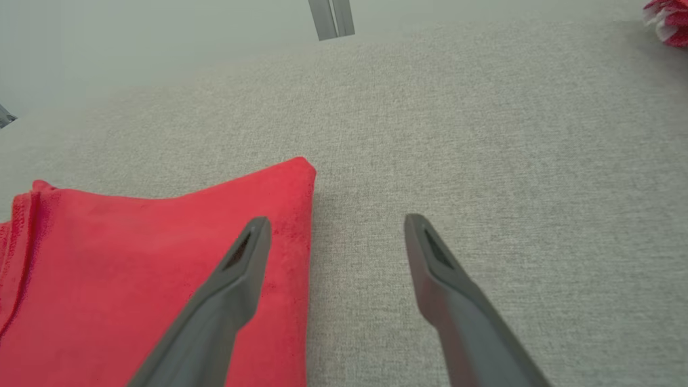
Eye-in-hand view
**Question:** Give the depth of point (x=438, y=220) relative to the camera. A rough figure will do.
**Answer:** 0.18 m

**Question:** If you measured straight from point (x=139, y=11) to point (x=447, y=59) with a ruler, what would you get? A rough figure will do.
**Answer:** 0.69 m

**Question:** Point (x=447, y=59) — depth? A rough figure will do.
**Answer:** 0.29 m

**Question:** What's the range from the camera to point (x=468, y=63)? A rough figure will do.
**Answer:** 0.27 m

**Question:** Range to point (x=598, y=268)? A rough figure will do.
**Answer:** 0.15 m

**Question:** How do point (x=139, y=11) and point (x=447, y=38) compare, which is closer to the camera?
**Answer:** point (x=447, y=38)

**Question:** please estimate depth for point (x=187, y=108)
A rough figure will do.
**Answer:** 0.33 m

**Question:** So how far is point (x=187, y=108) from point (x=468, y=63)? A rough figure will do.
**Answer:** 0.26 m

